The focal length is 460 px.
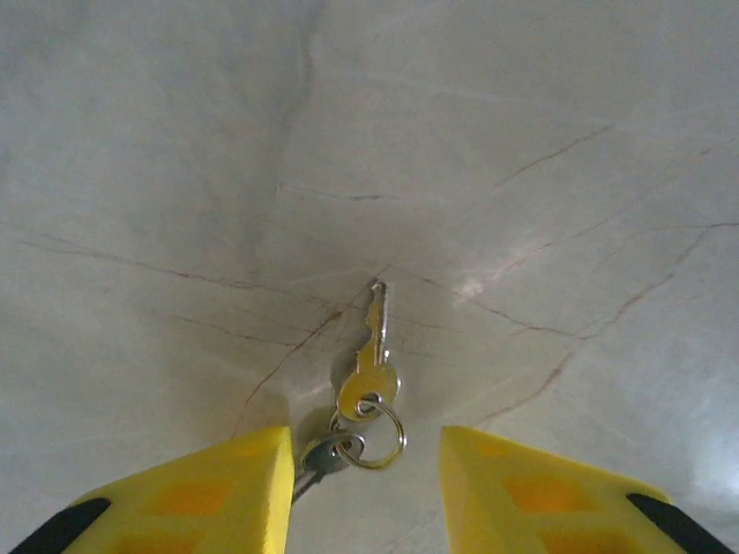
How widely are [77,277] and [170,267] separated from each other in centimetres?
1.5

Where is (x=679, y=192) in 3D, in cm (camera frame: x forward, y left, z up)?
(9.1, -6.5, 1.8)

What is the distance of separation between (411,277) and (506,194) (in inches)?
0.93

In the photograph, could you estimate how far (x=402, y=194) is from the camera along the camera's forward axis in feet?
0.266

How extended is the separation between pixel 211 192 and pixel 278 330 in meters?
0.028

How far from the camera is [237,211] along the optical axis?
0.252 feet

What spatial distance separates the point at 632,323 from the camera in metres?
0.102

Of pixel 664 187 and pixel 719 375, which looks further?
pixel 719 375

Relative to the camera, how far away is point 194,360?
8.6 centimetres

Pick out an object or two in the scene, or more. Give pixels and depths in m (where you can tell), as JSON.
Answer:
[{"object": "small ring", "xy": [379, 439]}, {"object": "brass key", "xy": [374, 354], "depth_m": 0.091}]

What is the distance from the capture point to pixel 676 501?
13.1 cm

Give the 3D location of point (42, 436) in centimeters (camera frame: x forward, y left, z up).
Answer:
(8.6, 6.2, -3.0)

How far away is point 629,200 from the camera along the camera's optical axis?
9.0 cm

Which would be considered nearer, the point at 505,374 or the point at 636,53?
the point at 636,53

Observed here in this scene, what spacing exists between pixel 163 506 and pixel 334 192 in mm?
56

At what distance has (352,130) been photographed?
75 millimetres

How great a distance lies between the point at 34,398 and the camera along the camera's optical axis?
0.272 ft
